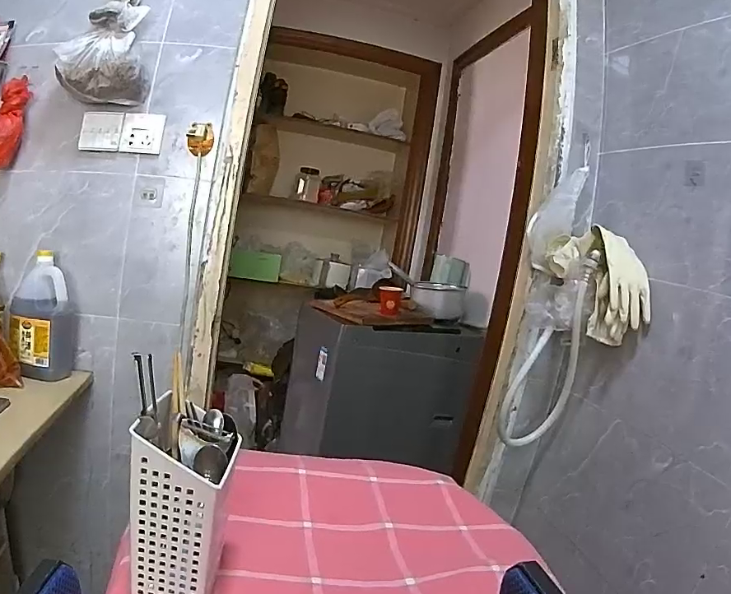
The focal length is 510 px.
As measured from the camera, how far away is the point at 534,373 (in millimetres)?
1169

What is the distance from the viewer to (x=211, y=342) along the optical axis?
3.322ft

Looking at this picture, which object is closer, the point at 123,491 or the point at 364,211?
the point at 123,491

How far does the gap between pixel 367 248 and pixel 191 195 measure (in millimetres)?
1550

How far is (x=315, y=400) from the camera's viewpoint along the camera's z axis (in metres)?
1.546

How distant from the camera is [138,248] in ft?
3.090

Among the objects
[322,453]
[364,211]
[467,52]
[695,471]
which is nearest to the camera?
[695,471]

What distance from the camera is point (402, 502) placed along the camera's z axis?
25.13 inches

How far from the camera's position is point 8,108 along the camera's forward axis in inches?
30.81

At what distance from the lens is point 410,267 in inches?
91.85

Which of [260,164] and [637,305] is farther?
[260,164]

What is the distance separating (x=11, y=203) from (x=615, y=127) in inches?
53.47

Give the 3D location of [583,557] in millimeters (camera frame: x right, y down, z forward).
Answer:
(494, 523, 921)

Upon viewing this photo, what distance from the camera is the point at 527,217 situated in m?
1.192

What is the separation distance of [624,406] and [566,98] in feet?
2.421

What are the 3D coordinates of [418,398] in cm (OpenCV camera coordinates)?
(16.5, 30.7, 153.3)

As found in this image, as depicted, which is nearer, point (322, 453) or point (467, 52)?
point (322, 453)

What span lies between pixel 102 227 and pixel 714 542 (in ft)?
4.141

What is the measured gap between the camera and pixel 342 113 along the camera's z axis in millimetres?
2362

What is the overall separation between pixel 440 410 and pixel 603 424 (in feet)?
2.144

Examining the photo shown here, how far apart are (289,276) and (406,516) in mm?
1759

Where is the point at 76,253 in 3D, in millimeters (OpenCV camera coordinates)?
(-569, -114, 907)

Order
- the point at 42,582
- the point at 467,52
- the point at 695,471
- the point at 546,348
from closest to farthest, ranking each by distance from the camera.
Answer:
the point at 42,582 → the point at 695,471 → the point at 546,348 → the point at 467,52
